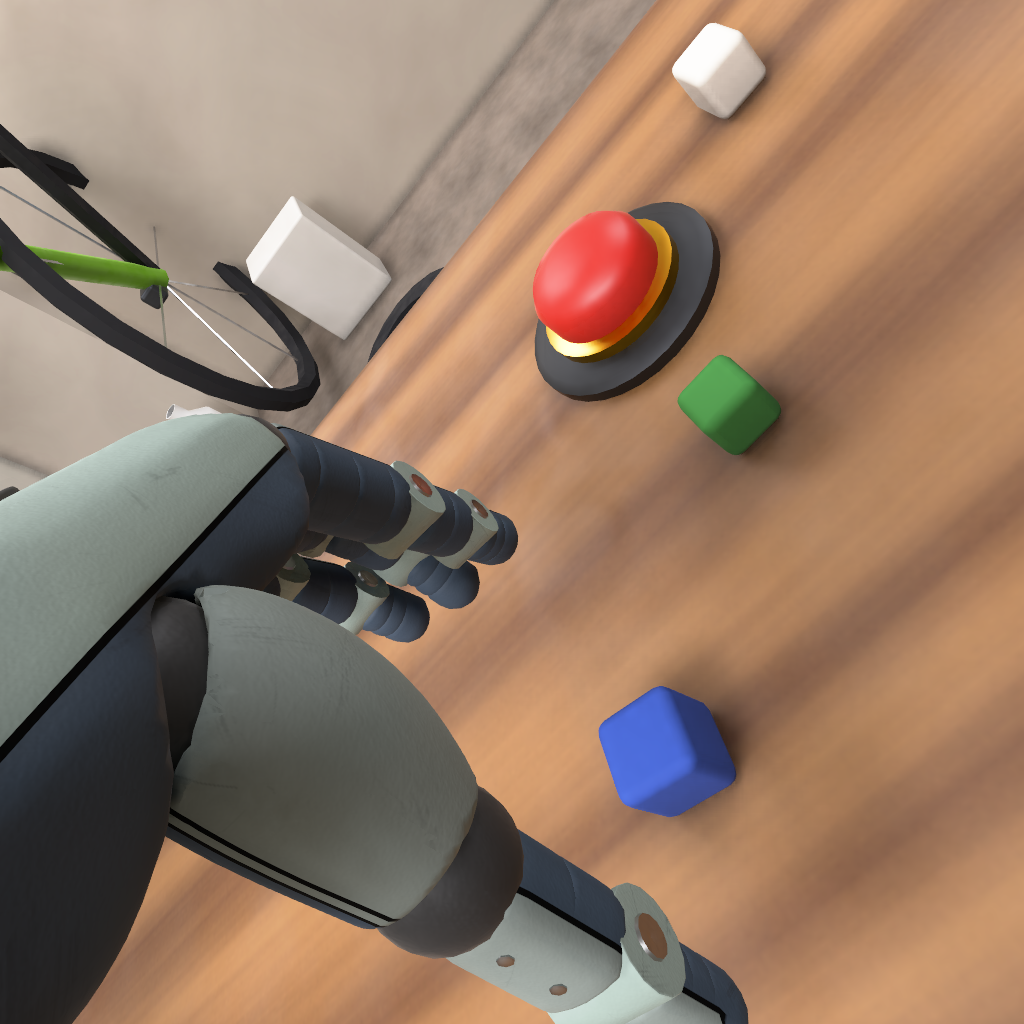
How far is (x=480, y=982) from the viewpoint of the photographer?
0.664 ft

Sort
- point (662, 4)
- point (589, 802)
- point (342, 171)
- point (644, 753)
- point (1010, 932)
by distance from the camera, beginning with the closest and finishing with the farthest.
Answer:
point (1010, 932)
point (644, 753)
point (589, 802)
point (662, 4)
point (342, 171)

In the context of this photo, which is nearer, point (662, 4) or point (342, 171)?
point (662, 4)

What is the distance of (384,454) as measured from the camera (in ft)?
1.078

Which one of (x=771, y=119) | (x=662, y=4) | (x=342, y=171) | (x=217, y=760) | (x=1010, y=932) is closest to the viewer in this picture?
(x=217, y=760)

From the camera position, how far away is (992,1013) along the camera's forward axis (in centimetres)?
13.3

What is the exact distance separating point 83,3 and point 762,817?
2346 mm

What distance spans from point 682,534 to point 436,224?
2.157 meters

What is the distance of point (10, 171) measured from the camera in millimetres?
2043

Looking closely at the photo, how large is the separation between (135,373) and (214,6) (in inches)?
36.92

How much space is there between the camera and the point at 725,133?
10.23 inches

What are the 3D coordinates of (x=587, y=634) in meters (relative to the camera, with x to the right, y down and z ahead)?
(0.020, 0.032, 0.221)

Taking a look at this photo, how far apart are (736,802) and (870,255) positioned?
0.438 feet

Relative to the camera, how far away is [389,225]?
7.936 ft

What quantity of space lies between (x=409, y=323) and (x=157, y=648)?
0.970ft

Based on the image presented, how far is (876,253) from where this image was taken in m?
0.204

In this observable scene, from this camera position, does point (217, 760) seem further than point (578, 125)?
No

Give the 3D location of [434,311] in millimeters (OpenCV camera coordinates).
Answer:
(-32, -83, 345)

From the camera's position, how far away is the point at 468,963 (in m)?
0.095

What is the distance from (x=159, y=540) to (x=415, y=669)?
18.8cm

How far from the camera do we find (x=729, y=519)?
204 mm

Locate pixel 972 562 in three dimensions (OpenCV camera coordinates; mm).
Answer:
(89, 10, 161)

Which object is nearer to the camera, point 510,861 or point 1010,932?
point 510,861
